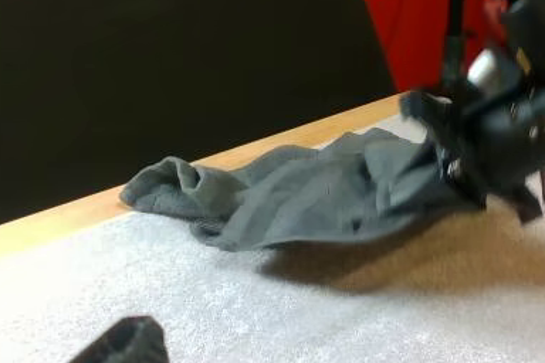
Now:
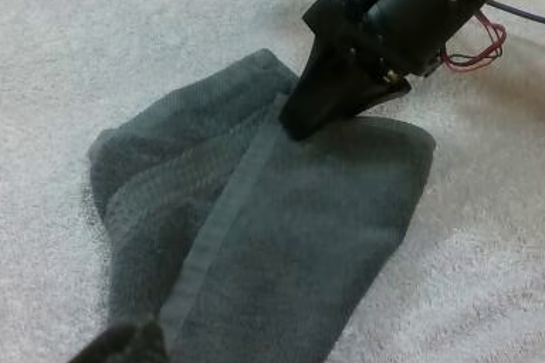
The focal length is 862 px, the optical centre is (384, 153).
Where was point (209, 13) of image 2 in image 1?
[272, 296]
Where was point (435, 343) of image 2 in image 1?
out of view
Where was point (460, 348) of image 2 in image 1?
out of view
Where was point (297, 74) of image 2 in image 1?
hidden
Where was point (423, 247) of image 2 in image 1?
out of view
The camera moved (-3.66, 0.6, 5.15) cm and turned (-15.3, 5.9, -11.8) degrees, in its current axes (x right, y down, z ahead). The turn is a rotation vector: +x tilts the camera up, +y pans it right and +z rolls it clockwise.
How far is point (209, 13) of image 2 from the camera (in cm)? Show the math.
In image 1: (272, 296)
Lens distortion: small
Corrected for the turn = (272, 296) rotated by (15.3, -5.9, 11.8) degrees = (177, 30)
Shift in x = 177 - 209 = -32 px
Pixels from centre = 177 - 384 = -207 px
Depth = (focal length · move right - pixels from centre · move ahead) / shift = (862 · (-3.66) - (-207) · 5.15) / (-32) = (-3154.92 - (-1066.05)) / (-32) = -2088.87 / (-32) = 65.3 cm
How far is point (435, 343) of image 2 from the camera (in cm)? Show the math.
In image 1: out of view, so can't triangulate
Depth by eye ≈ 47.6 cm
